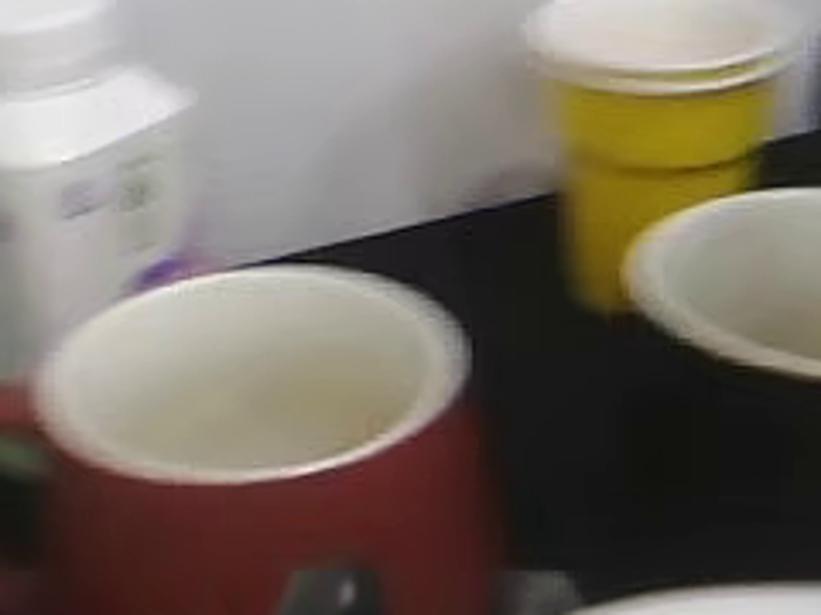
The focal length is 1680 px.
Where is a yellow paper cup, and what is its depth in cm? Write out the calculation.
Pixel: (658, 73)
Endpoints: (565, 157), (774, 121)
Apparent span = sqrt((774 - 565)^2 + (157 - 121)^2) = 212 px
Actual span: about 6.0 cm
Distance = focal length * actual span / apparent span = 1680 * 6.0 / 212 = 47.5 cm
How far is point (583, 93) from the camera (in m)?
0.473
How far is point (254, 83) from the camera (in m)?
0.514
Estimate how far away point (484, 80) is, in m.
0.550
